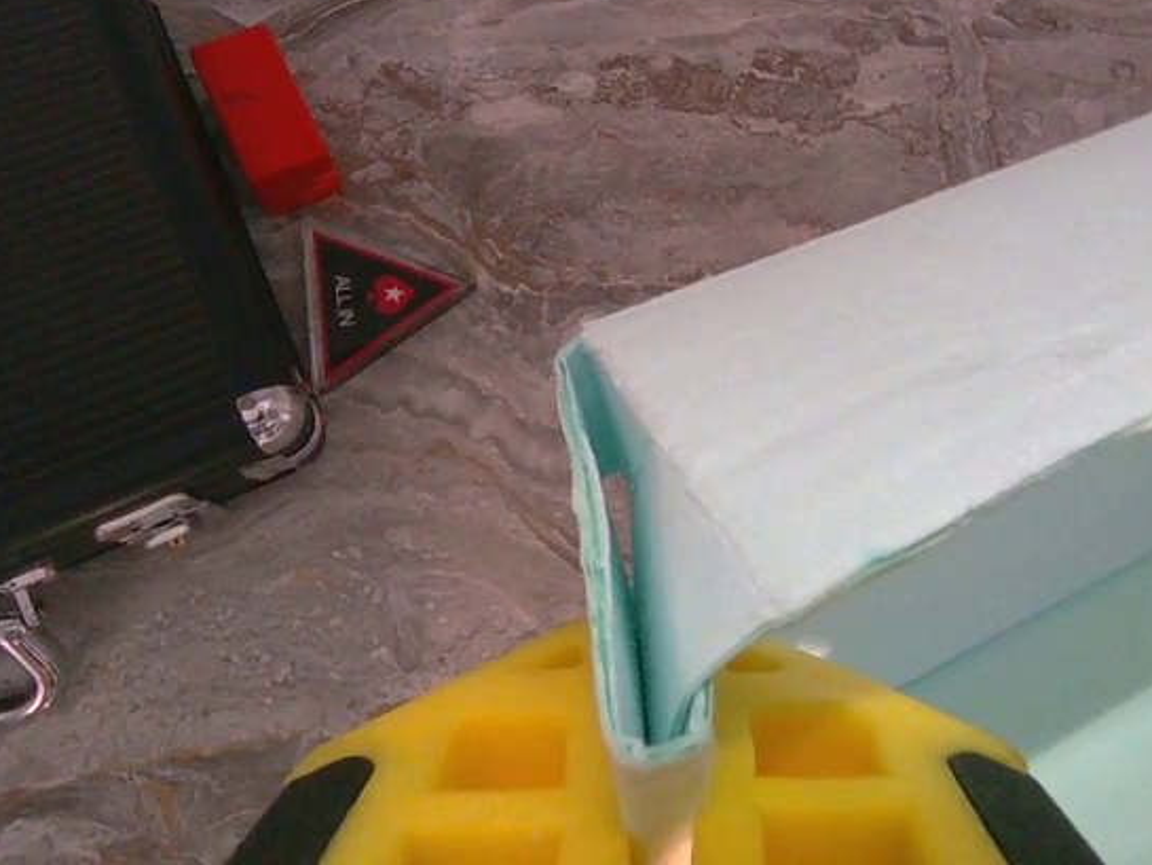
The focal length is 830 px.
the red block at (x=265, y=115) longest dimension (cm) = 6.5
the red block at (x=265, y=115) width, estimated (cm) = 3.0
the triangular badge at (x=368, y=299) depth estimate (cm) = 30.8
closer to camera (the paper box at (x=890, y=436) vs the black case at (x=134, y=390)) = paper box
